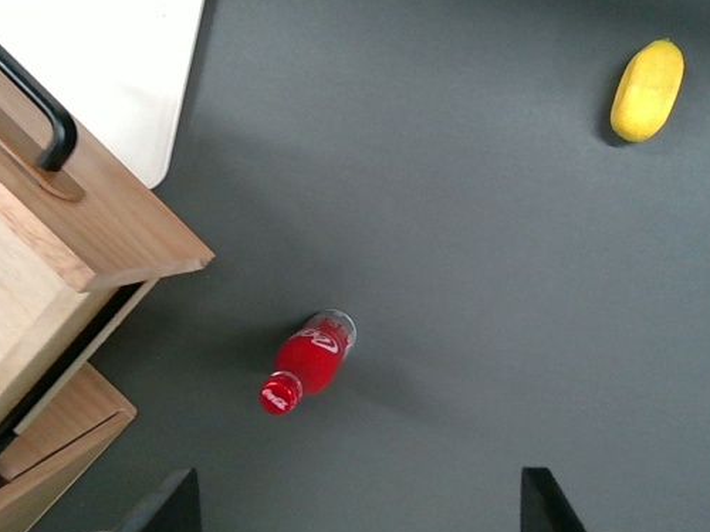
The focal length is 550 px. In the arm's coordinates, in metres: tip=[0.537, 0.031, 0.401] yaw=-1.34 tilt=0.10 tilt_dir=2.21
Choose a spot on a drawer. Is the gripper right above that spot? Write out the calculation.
Drawer: pixel (84, 222)
Going straight down, the gripper lands at: (419, 274)
Error right in the picture ≈ -0.154 m
Error up in the picture ≈ 0.071 m
Picture right, in the arm's axes = (cos(yaw), sin(yaw)) = (cos(-1.34), sin(-1.34)) = (0.229, -0.973)
Picture up, in the arm's axes = (-sin(yaw), cos(yaw)) = (0.973, 0.229)
Move = error right * picture right + error up * picture up = -0.154 * (0.229, -0.973) + 0.071 * (0.973, 0.229) = (0.034, 0.166) m
Target = tip + move = (0.537, 0.031) + (0.034, 0.166) = (0.571, 0.197) m
Length of the move = sqrt(0.034^2 + 0.166^2) = 0.169 m
Lined up (within 0.02 m)? 0.169 >= 0.02, so no
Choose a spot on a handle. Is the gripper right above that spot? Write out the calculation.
Handle: pixel (30, 87)
Going straight down, the gripper lands at: (419, 274)
Error right in the picture ≈ -0.177 m
Error up in the picture ≈ 0.137 m
Picture right, in the arm's axes = (cos(yaw), sin(yaw)) = (cos(-1.34), sin(-1.34)) = (0.229, -0.973)
Picture up, in the arm's axes = (-sin(yaw), cos(yaw)) = (0.973, 0.229)
Move = error right * picture right + error up * picture up = -0.177 * (0.229, -0.973) + 0.137 * (0.973, 0.229) = (0.093, 0.204) m
Target = tip + move = (0.537, 0.031) + (0.093, 0.204) = (0.630, 0.235) m
Length of the move = sqrt(0.093^2 + 0.204^2) = 0.224 m
Lined up (within 0.02 m)? 0.224 >= 0.02, so no
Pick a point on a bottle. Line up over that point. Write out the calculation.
Bottle: pixel (310, 362)
Going straight down, the gripper lands at: (419, 274)
Error right in the picture ≈ -0.085 m
Error up in the picture ≈ -0.054 m
Picture right, in the arm's axes = (cos(yaw), sin(yaw)) = (cos(-1.34), sin(-1.34)) = (0.229, -0.973)
Picture up, in the arm's axes = (-sin(yaw), cos(yaw)) = (0.973, 0.229)
Move = error right * picture right + error up * picture up = -0.085 * (0.229, -0.973) + (-0.054) * (0.973, 0.229) = (-0.072, 0.070) m
Target = tip + move = (0.537, 0.031) + (-0.072, 0.070) = (0.465, 0.101) m
Length of the move = sqrt((-0.072)^2 + 0.070^2) = 0.100 m
Lined up already (within 0.02 m)? 0.100 >= 0.02, so no
